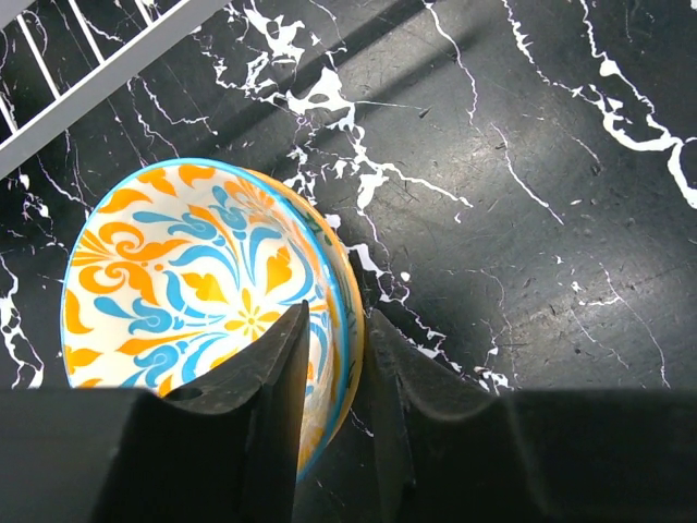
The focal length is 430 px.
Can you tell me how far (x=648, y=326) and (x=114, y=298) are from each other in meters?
0.224

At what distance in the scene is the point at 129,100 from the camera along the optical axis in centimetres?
22.7

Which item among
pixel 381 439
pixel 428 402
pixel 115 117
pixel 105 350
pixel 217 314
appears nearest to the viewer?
pixel 428 402

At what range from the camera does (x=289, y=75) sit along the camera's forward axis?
20.7cm

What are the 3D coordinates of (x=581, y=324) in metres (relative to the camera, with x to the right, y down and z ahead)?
(0.103, 0.026, 0.182)

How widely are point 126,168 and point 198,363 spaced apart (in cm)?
11.4

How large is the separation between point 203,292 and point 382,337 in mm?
114

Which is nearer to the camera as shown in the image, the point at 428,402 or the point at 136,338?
the point at 428,402

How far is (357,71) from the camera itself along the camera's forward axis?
0.200 meters

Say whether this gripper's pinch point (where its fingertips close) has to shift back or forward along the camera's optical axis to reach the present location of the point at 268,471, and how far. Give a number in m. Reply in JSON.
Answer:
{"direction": "back", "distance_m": 0.067}

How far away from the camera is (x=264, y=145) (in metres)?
0.211

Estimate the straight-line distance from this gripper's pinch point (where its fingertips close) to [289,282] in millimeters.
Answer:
50

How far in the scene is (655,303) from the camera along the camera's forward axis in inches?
6.91

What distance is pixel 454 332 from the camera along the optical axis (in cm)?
19.3

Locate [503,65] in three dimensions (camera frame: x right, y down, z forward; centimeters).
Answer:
(7.2, -8.7, 18.6)

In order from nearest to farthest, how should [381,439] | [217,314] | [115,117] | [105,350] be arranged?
1. [381,439]
2. [105,350]
3. [217,314]
4. [115,117]

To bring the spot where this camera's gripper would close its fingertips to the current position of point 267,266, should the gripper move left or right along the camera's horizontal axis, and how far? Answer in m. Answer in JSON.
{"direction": "left", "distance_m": 0.032}

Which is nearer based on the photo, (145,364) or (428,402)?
(428,402)

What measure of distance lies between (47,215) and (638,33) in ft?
0.999

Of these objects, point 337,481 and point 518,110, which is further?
point 337,481

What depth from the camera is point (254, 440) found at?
6.9cm

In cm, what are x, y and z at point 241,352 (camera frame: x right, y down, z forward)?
(-2.4, 2.1, 10.2)

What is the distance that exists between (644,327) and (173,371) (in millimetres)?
202

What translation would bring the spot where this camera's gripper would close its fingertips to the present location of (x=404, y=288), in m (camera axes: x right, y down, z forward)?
(0.031, -0.008, 0.048)

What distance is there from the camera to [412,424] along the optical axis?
60 millimetres

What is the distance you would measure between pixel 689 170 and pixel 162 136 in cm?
24.3

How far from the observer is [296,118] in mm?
207
